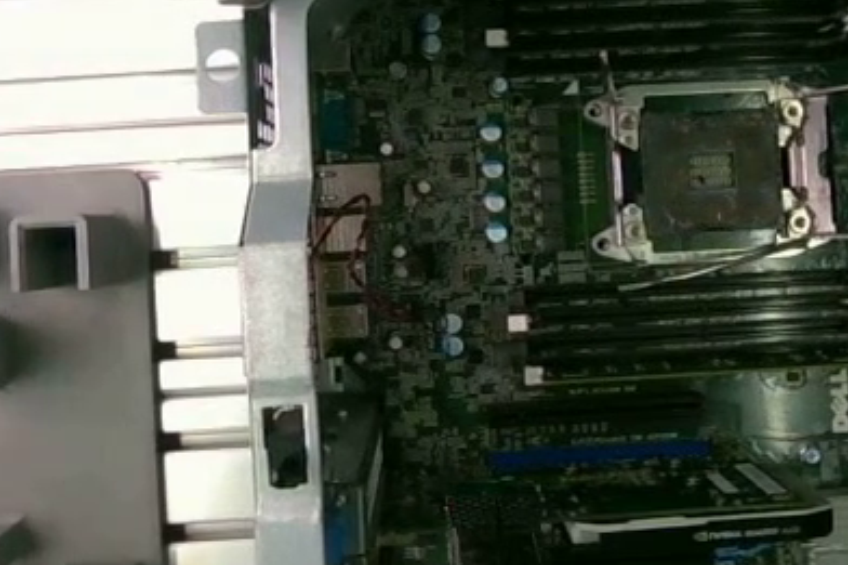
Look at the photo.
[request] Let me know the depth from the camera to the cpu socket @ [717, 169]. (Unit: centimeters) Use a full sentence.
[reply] The range from the camera to the cpu socket @ [717, 169] is 36.0 cm.
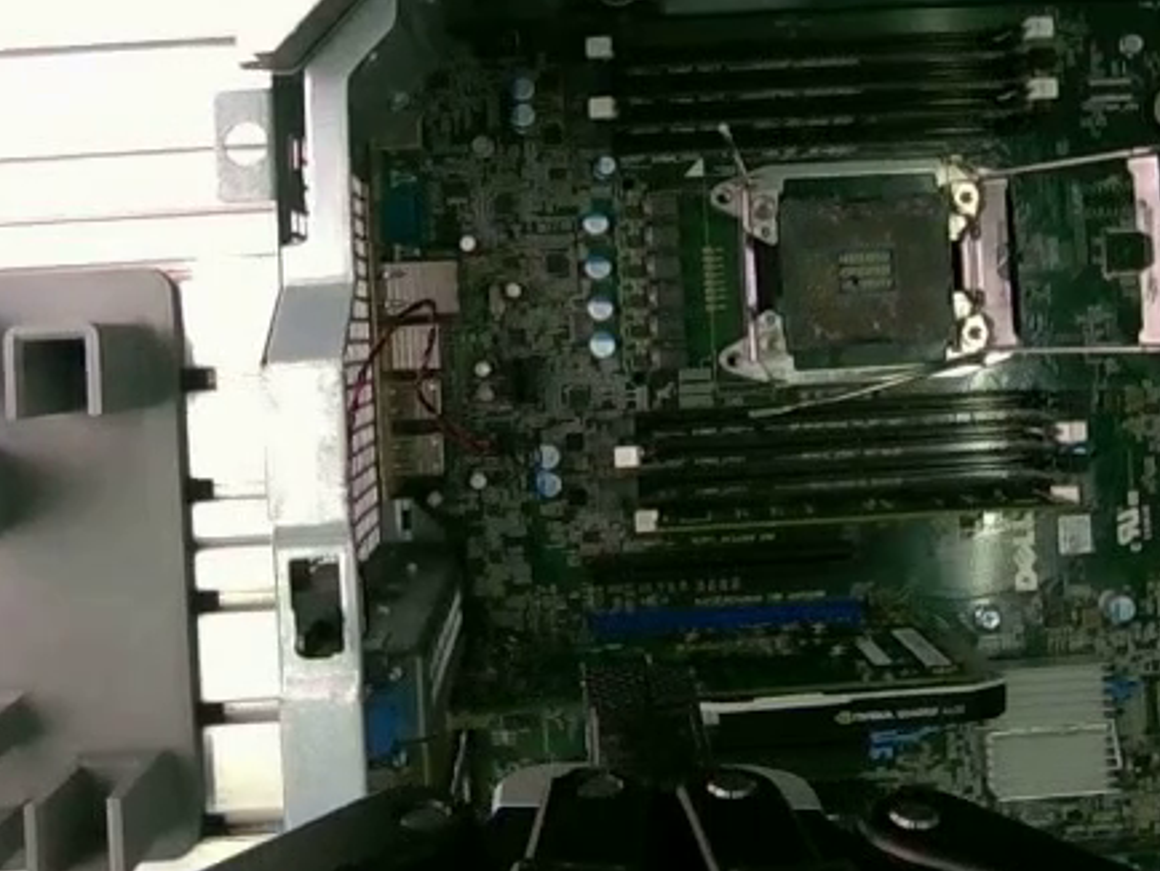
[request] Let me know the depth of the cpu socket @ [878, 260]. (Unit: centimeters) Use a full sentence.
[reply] The range from the camera to the cpu socket @ [878, 260] is 36.3 cm.
